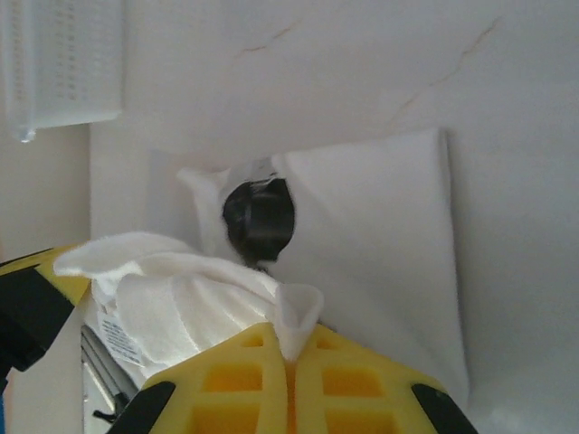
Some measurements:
1. The t-shirt located at (380, 217) or the basket located at (64, 54): which one is nearer the camera?
The t-shirt.
2. Pixel (351, 177) or pixel (459, 165): which one is nearer the camera?
Pixel (459, 165).
3. Pixel (474, 299) or pixel (278, 58): which one is nearer the camera?
Pixel (474, 299).
4. Pixel (76, 152) or pixel (495, 165): which one is nearer the camera?
Pixel (495, 165).
5. what depth is pixel (462, 14) at
0.158 m.
6. For the log: distance between pixel (459, 165) and the t-shirt located at (380, 217)?
0.049 m.
7. Report the point-to-point distance between the basket located at (64, 54) and pixel (278, 58).
0.284 m.
